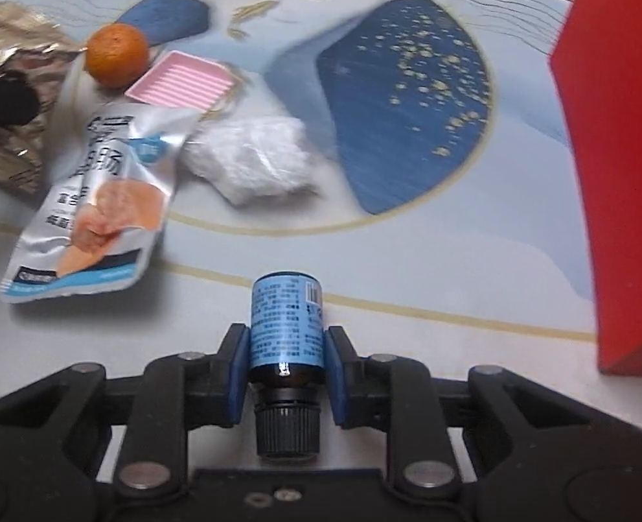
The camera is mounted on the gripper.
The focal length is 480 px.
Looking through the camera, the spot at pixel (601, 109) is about 20.5 cm away.
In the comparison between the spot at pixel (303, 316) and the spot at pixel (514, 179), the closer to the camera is the spot at pixel (303, 316).
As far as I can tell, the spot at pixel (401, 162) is 22.7 cm from the camera.
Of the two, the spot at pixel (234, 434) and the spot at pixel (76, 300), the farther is the spot at pixel (76, 300).
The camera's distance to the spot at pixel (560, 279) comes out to 20.1 cm.
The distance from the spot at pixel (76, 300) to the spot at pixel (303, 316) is 10.6 cm.
